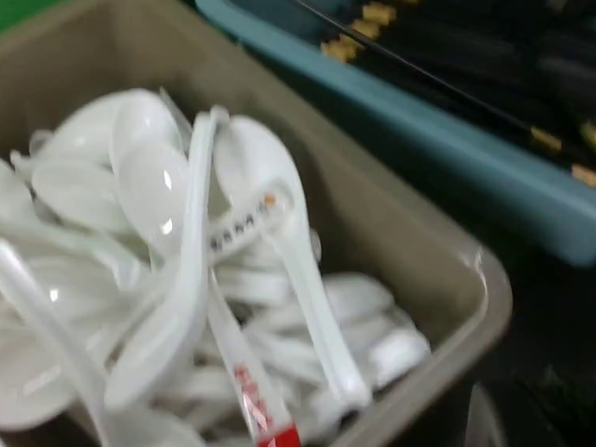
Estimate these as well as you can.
Operator: How much distance separates the camera from the surface at column 317, row 348?
[A] 31.7 cm [B] 55.6 cm [C] 97.3 cm
Robot: A
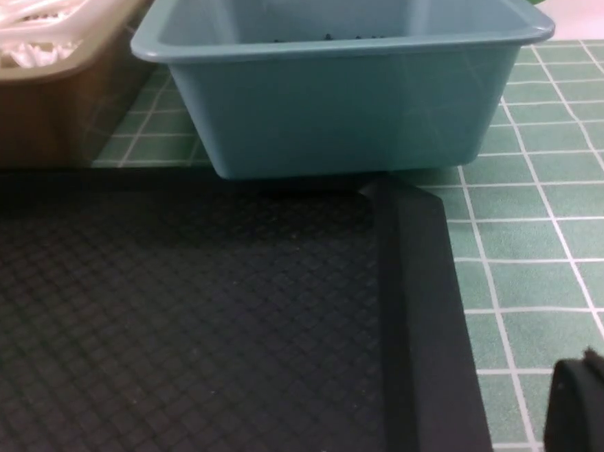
Operator: How much distance separates the camera from the surface at column 489, row 17?
[A] 77.4 cm [B] 40.3 cm
Robot: B
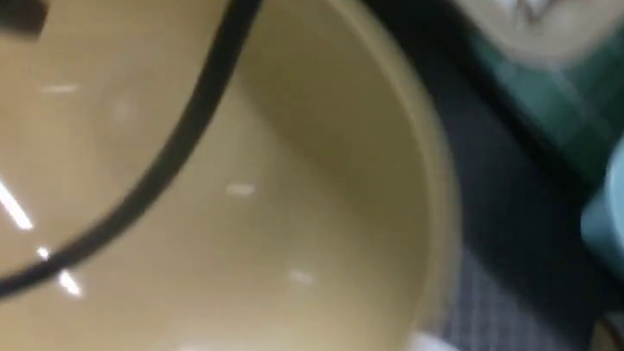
Operator: How much distance separates the camera from the surface at column 556, row 247?
[A] 41.6 cm [B] 78.1 cm
Robot: A
